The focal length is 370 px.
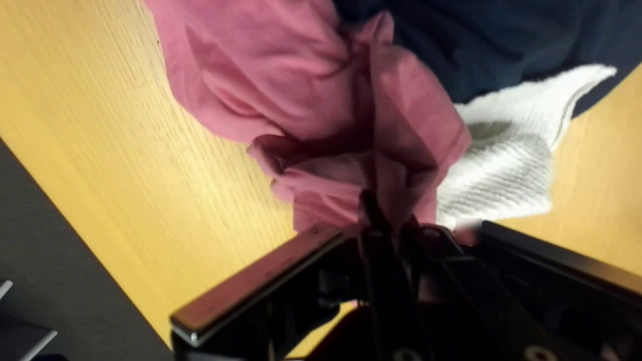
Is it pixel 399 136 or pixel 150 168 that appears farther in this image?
pixel 150 168

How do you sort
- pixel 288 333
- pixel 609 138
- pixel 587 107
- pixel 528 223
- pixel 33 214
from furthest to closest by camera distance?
pixel 33 214 → pixel 528 223 → pixel 609 138 → pixel 587 107 → pixel 288 333

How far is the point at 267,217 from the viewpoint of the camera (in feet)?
1.215

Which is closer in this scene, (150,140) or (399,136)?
(399,136)

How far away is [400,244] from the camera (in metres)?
0.138

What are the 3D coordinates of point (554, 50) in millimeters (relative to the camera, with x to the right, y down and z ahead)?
(136, -76, 214)

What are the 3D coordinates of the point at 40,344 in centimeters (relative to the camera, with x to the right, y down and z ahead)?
(-143.0, 83.5, 188.2)

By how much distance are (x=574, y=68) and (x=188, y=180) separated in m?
0.316

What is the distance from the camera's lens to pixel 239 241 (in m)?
0.392

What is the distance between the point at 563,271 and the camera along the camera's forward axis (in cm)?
10.5

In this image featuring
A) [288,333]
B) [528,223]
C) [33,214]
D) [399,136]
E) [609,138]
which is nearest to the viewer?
[288,333]

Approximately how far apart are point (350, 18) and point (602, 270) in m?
0.171

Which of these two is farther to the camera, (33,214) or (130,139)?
(33,214)

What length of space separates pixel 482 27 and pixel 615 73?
0.123 meters

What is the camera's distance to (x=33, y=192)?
140.4cm

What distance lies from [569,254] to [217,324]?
0.350 feet

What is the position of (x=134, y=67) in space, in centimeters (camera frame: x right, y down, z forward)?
(-14.4, -8.8, 28.5)

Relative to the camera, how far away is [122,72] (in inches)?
11.32

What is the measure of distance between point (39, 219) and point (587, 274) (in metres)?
1.835

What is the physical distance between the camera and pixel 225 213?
37.0 cm

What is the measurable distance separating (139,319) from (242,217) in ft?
5.921

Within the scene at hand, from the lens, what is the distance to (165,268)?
421mm

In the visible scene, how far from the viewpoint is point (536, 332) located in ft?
0.246
